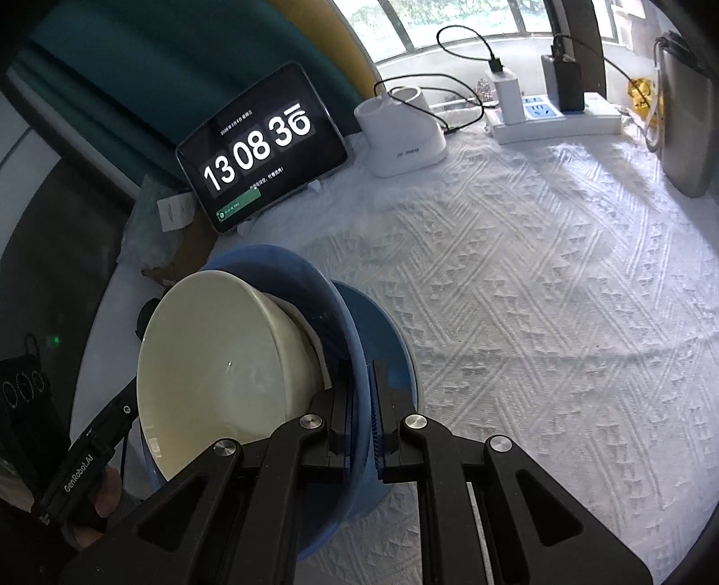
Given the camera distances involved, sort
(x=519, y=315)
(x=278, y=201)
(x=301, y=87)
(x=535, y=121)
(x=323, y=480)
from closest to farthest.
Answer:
1. (x=323, y=480)
2. (x=519, y=315)
3. (x=535, y=121)
4. (x=301, y=87)
5. (x=278, y=201)

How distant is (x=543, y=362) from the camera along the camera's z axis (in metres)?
0.15

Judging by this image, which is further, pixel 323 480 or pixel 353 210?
pixel 353 210

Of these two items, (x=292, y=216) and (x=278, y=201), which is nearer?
(x=292, y=216)

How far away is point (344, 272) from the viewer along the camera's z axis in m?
0.27

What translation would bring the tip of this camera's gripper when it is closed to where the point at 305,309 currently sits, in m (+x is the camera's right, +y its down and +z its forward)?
(-0.027, -0.029, 0.010)

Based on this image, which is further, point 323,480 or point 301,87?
point 301,87

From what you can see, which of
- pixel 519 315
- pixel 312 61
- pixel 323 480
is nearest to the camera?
pixel 323 480

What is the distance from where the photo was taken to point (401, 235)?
259 millimetres

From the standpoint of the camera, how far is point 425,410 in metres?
0.17

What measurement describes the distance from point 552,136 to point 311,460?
14.28 inches

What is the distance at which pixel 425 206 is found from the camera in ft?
0.86

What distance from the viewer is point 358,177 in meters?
0.34

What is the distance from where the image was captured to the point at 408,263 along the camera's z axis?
23.9 cm

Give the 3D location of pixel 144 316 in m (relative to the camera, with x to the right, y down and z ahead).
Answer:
(-0.388, 0.041, 0.399)

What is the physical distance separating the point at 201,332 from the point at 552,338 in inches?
8.86

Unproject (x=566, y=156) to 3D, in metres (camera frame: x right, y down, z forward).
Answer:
(0.225, -0.146, 0.203)

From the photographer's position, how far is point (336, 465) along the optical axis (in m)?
0.07

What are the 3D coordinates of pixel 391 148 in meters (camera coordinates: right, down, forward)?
(0.044, -0.180, 0.309)

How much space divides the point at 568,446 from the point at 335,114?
451mm

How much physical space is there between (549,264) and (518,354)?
7.7 cm

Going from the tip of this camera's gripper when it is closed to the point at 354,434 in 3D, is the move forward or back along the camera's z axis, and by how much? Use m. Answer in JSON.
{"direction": "back", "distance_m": 0.045}

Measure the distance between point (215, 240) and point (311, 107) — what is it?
28.1 centimetres

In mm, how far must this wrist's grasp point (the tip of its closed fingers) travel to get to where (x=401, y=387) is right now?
43

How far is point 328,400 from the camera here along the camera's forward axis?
0.09m

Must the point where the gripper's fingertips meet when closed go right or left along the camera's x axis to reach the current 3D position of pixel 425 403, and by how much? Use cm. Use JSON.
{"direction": "right", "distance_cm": 4.7}

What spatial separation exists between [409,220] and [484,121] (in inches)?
7.66
